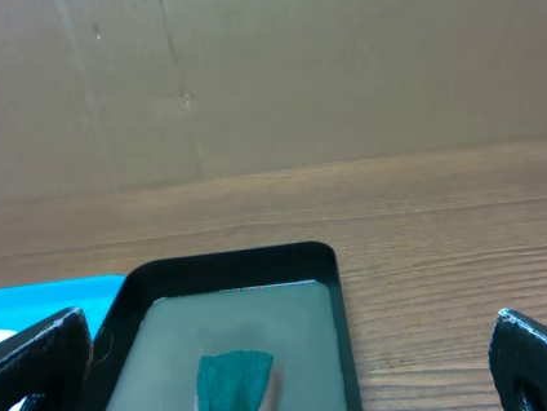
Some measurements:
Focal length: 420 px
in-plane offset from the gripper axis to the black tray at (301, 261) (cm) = right by 1.0 and down by 15.6
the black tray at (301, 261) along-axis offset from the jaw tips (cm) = 24.1
